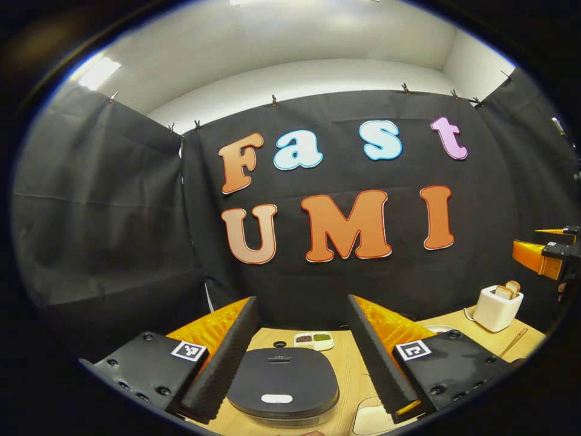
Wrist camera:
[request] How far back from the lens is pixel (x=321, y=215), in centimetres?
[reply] 81.5 cm
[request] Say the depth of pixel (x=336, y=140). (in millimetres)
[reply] 816 mm
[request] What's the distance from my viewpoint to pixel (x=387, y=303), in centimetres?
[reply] 68.0 cm
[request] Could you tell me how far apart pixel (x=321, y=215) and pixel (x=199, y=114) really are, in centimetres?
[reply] 138.7 cm
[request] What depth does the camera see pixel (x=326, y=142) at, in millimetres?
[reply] 835 mm
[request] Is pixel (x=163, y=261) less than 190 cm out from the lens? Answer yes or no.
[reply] yes
